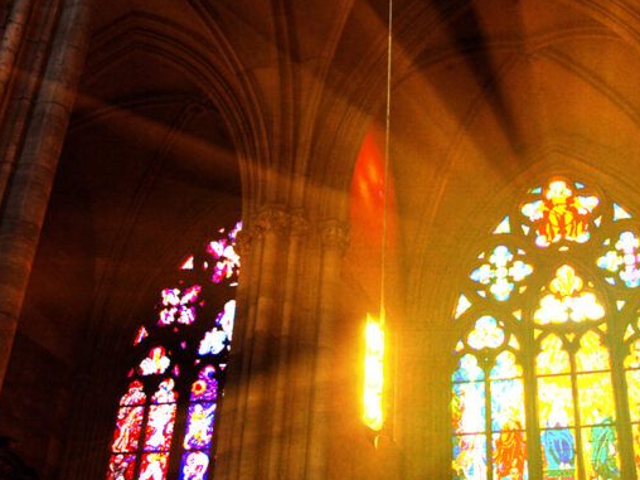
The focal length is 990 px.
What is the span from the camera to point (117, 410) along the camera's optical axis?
54.6 feet

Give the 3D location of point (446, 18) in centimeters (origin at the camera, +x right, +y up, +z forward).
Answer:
(183, 321, 1411)

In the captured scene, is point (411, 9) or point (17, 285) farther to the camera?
point (411, 9)

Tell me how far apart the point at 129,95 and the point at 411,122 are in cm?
455

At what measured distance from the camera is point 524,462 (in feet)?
47.3

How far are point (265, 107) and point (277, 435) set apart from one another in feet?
15.2

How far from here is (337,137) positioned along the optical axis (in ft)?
44.5

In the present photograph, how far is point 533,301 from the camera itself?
51.8 ft

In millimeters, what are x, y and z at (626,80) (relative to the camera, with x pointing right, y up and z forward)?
(4774, 2488, 15043)

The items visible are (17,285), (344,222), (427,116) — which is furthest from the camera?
(427,116)

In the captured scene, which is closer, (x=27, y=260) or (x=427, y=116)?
(x=27, y=260)

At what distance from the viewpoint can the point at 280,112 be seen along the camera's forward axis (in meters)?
13.7

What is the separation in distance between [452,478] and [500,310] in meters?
2.85

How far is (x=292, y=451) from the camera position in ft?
37.9

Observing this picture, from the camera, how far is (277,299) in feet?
41.1

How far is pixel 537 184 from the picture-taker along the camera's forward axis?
1675 centimetres

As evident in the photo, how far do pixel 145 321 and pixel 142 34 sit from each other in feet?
17.4

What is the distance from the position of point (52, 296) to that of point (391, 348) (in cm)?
600

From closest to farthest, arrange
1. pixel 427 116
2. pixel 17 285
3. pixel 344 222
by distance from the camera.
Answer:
pixel 17 285 → pixel 344 222 → pixel 427 116

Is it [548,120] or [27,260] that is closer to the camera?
[27,260]

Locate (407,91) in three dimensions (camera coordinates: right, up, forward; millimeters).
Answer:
(1369, 2321, 15281)

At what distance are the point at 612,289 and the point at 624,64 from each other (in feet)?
11.5

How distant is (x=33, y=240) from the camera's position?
6673 mm
